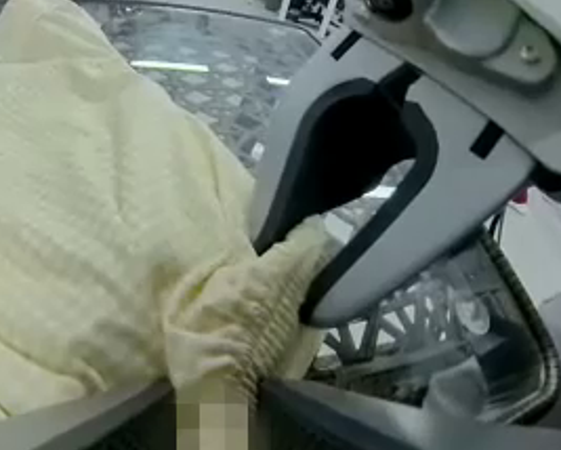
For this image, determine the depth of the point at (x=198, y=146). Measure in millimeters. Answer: Its depth is about 168 millimeters.
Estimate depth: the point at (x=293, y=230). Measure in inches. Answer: Approximately 5.7 inches.
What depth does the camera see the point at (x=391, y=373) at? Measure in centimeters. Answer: 15.7 centimeters.
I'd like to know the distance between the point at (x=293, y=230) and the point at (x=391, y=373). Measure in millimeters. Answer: It's about 91 millimeters.
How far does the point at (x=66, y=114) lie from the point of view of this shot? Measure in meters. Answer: Its depth is about 0.142 meters.
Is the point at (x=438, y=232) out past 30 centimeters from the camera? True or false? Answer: false
